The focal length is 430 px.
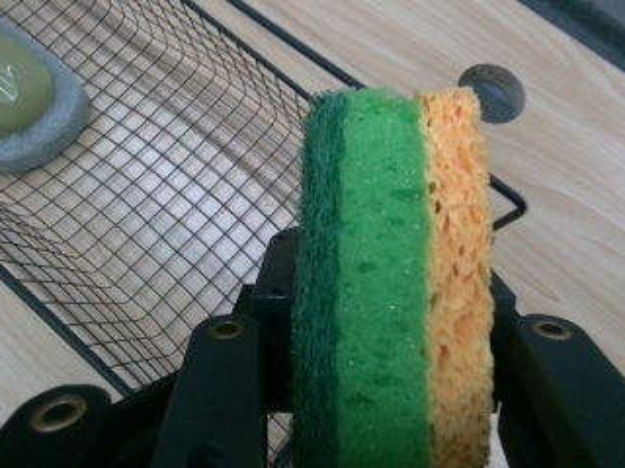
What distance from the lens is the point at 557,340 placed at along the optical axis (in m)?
0.068

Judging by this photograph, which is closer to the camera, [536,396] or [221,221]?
[536,396]

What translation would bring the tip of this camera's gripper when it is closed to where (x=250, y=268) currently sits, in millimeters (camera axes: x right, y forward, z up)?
(-49, 139, -14)

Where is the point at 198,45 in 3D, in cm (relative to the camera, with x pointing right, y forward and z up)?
(-7.8, 29.2, 12.9)

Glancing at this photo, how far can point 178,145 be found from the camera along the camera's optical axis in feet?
0.892

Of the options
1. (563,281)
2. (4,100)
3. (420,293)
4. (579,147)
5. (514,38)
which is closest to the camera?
(420,293)

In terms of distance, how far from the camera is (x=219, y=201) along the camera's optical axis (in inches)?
10.29

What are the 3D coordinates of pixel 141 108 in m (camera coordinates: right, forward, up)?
(-0.110, 0.279, 0.082)

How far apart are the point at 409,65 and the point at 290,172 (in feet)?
0.388

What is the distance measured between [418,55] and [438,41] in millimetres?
20

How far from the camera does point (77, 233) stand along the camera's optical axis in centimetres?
25.3

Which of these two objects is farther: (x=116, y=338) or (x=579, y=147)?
(x=579, y=147)

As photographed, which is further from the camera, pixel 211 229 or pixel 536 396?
pixel 211 229

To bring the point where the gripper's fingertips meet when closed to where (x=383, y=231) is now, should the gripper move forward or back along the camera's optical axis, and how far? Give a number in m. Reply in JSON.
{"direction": "back", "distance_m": 0.050}

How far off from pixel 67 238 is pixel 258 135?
5.09 inches

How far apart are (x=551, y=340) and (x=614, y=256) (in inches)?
9.79

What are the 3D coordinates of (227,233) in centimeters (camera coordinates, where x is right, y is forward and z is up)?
(-5.0, 25.7, 0.1)

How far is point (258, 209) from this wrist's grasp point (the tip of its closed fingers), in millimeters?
158

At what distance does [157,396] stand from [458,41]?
316 mm

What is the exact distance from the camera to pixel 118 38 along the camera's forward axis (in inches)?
11.49

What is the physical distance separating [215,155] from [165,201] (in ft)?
0.139

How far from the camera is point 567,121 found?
11.35 inches

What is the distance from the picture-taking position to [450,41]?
0.303m

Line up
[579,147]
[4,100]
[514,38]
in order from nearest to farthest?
[4,100], [579,147], [514,38]

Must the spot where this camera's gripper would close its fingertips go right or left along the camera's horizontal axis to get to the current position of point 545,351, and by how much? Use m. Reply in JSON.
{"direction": "right", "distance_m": 0.023}

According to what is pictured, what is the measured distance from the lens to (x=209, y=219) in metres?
0.259

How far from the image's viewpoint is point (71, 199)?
0.260 metres
